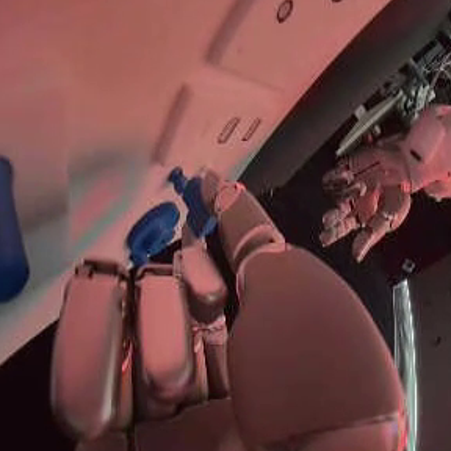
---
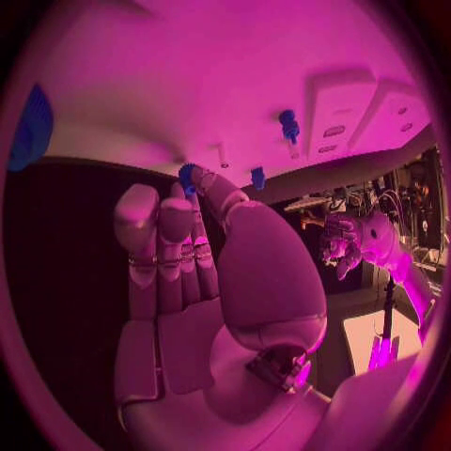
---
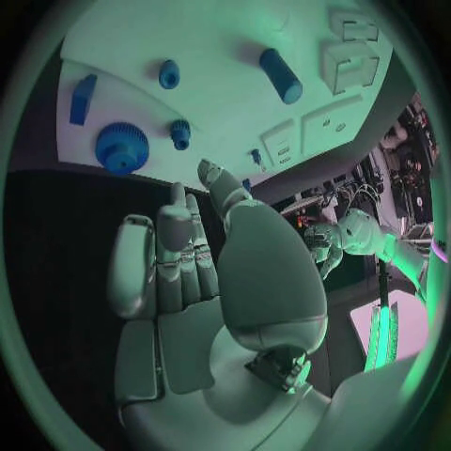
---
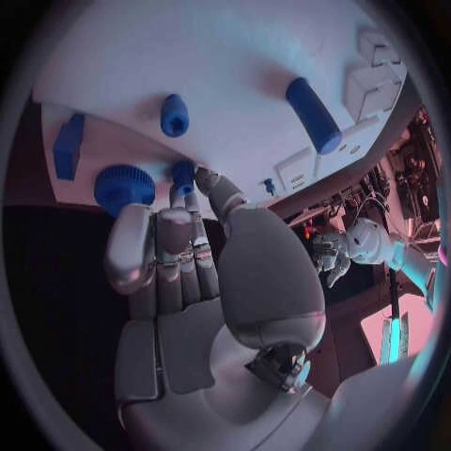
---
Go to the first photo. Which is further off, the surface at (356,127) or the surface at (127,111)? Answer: surface at (356,127)
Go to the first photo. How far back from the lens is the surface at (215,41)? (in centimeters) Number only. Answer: 10.1
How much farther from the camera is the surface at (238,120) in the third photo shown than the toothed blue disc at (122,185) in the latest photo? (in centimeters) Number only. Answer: 4.1
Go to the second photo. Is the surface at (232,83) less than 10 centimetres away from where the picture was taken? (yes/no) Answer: Yes
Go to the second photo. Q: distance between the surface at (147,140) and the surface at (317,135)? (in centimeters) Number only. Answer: 15.3
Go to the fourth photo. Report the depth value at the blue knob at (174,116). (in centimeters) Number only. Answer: 4.2
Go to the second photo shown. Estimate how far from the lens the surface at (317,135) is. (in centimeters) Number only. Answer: 9.1
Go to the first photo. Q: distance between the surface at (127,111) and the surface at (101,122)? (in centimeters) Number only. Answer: 1.4
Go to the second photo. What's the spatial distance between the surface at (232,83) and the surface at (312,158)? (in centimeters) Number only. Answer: 14.9
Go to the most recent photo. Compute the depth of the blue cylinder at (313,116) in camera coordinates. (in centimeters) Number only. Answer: 4.4
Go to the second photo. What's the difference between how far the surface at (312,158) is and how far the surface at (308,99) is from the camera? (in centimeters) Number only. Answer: 8.2
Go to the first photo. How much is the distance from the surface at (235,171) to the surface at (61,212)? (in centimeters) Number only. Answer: 21.9
